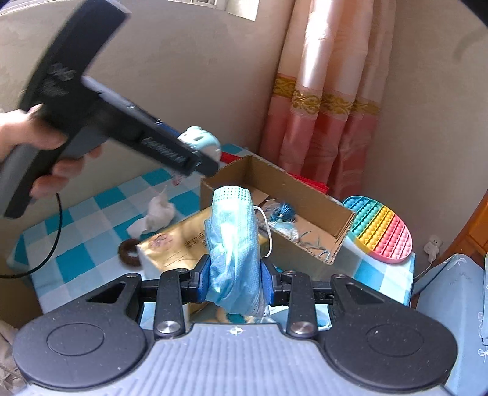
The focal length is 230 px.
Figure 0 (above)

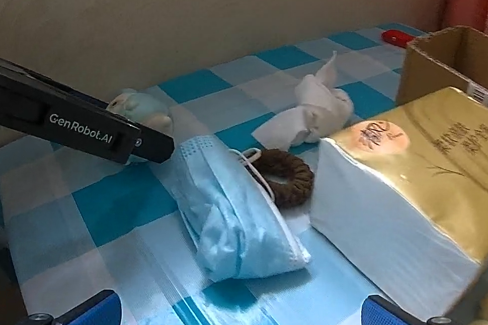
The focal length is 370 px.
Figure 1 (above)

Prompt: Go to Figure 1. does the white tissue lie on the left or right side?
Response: Right

